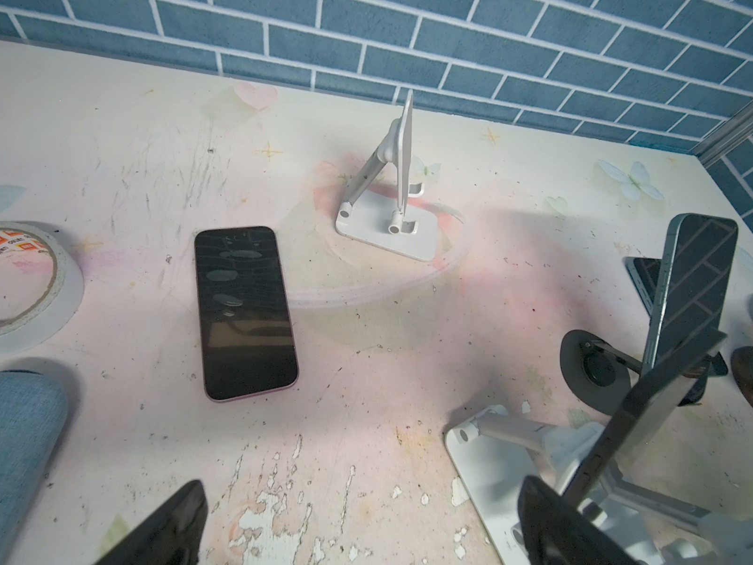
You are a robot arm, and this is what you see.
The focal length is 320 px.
[request] Is the horizontal gap from the pink-edged phone to the right edge bigger than half the image width?
[reply] yes
[request] To tow the pink-edged phone toward the nearer side edge of the picture, do you pull it left?
[reply] yes
